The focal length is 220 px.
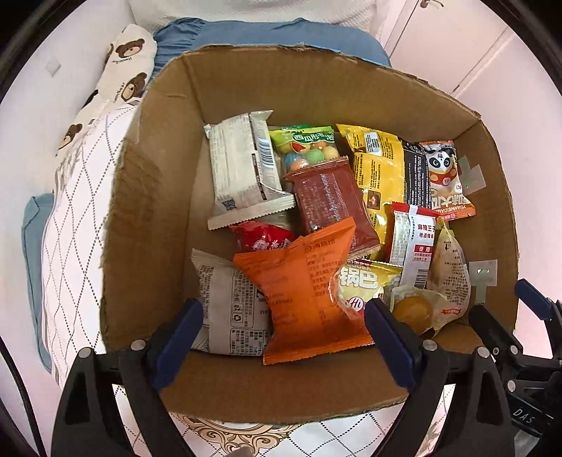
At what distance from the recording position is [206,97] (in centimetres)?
16.7

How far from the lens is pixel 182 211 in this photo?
0.591 feet

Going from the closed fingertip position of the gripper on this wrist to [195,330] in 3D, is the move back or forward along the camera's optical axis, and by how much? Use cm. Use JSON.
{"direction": "back", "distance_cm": 3.4}

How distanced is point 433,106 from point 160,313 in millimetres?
317

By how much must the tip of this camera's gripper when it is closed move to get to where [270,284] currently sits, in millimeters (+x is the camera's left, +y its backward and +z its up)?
(6, -5, 5)

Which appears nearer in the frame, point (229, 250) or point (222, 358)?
point (222, 358)

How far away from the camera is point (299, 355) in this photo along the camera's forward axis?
0.136 metres

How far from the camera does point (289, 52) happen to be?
12.3 cm

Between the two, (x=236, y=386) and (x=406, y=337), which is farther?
(x=236, y=386)

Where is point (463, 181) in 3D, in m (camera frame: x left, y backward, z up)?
(-0.225, -0.190, 0.070)

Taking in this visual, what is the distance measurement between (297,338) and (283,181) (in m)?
0.125

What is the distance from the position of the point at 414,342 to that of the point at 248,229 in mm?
129

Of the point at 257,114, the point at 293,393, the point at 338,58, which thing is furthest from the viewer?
the point at 257,114

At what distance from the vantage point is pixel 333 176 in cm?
17.3

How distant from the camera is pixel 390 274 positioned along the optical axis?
161 mm

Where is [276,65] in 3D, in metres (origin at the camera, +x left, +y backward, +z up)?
(0.004, -0.137, 0.142)

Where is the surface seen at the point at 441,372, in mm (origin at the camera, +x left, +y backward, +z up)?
(-56, -49, -47)

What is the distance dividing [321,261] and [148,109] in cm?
15.7

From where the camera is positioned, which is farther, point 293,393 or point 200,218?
point 200,218

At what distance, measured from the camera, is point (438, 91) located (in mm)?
132

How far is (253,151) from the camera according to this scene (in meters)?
0.167

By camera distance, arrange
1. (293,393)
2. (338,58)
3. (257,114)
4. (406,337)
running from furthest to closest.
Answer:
(257,114), (338,58), (293,393), (406,337)

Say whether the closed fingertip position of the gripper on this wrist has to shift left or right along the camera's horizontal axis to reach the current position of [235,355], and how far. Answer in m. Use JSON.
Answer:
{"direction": "left", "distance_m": 0.034}

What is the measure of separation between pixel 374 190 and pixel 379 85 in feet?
0.336

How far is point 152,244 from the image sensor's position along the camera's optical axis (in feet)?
0.444

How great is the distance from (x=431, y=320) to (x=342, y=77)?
0.780 feet

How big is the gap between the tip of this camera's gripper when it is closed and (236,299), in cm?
4.0
